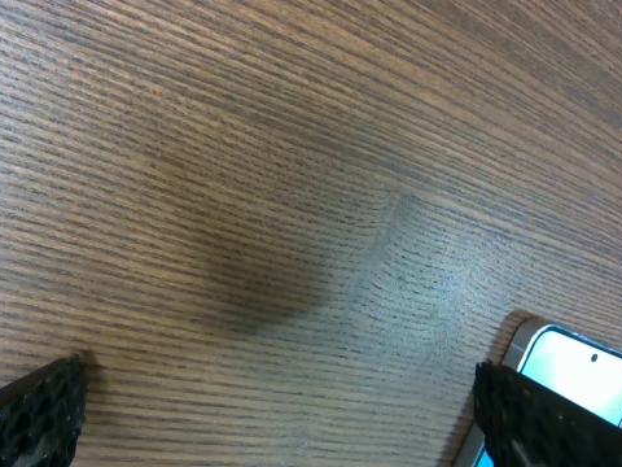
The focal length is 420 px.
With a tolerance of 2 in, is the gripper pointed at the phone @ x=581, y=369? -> No
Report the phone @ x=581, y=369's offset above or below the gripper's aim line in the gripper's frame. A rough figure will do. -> 4 cm down
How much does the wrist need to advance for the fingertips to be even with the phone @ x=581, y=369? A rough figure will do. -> Around 5 cm
